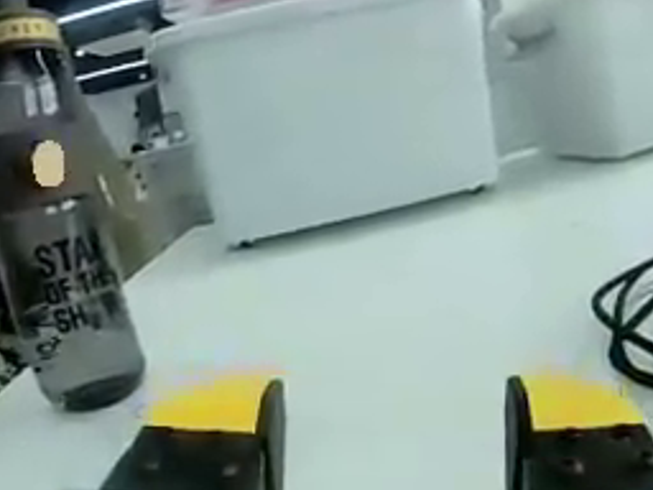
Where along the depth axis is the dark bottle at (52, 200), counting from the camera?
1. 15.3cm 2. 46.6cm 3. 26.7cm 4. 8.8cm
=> 3
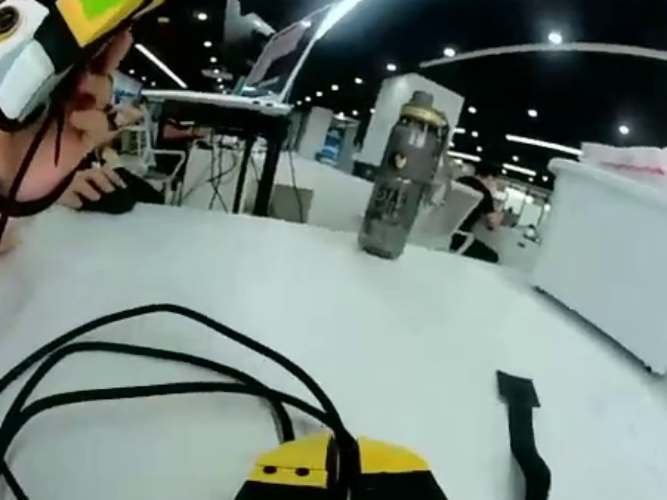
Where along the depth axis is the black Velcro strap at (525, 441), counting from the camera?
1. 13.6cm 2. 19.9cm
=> 1
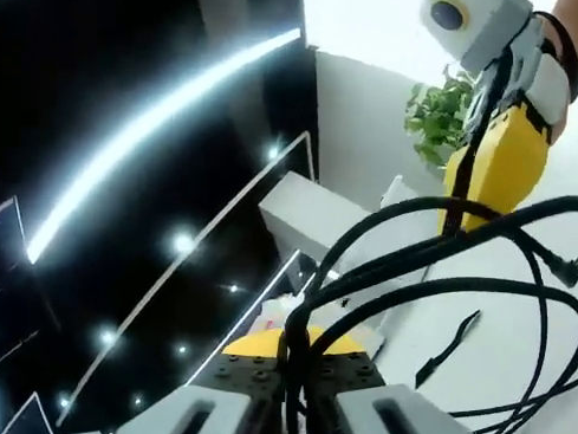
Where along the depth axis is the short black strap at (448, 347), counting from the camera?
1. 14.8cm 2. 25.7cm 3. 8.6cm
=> 2
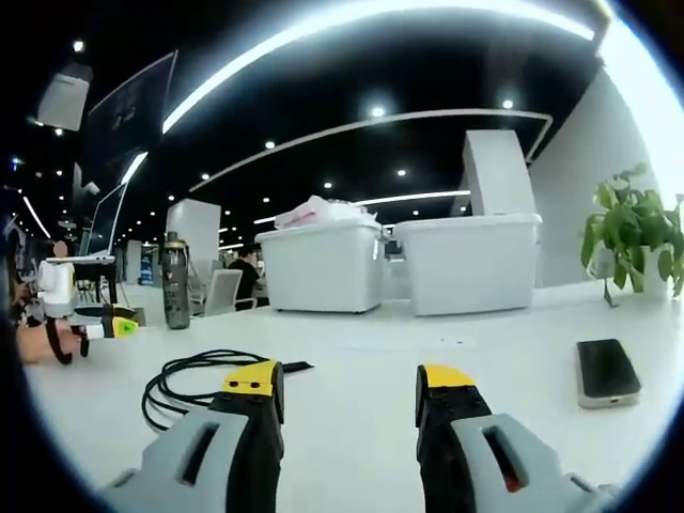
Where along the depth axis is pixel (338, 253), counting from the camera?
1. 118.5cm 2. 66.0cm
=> 2
